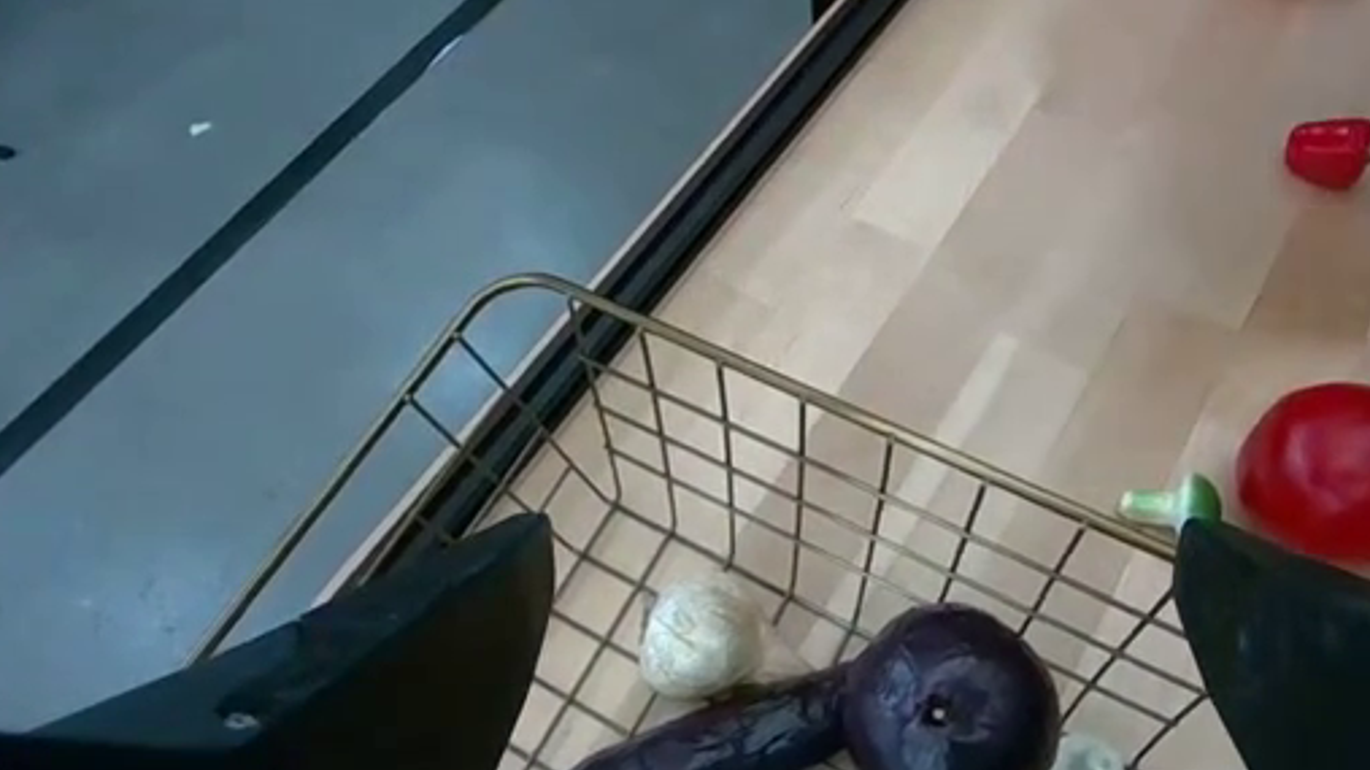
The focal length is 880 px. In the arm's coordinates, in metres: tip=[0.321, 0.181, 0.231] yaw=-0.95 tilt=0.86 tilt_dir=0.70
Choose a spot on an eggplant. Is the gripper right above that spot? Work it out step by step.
Eggplant: pixel (952, 714)
Where the gripper would land: (885, 750)
Gap right in the image ~ 0.021 m
Gap up in the image ~ 0.008 m
Image right, in the arm's axes = (cos(yaw), sin(yaw)) = (cos(-0.95), sin(-0.95)) = (0.582, -0.813)
Image up, in the arm's axes = (-sin(yaw), cos(yaw)) = (0.813, 0.582)
Move = gap right * image right + gap up * image up = 0.021 * (0.582, -0.813) + 0.008 * (0.813, 0.582) = (0.019, -0.012) m
Goal = tip + move = (0.321, 0.181) + (0.019, -0.012) = (0.340, 0.169) m
Distance to move = sqrt(0.019**2 + (-0.012)**2) = 0.022 m
Lined up (within 0.02 m)? 0.022 >= 0.02, so no
